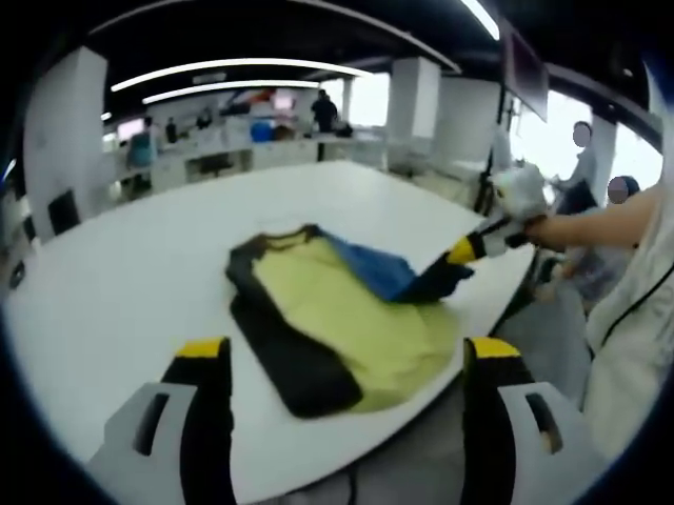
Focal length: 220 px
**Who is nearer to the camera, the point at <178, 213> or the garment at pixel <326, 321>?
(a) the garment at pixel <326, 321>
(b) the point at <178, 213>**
a

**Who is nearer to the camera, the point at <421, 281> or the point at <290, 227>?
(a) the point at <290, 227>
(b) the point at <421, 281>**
b

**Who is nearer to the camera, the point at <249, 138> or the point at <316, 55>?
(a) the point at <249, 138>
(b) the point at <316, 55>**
a

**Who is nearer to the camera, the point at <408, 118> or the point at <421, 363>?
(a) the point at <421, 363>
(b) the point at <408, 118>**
a

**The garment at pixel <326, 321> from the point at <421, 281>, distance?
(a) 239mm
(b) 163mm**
b

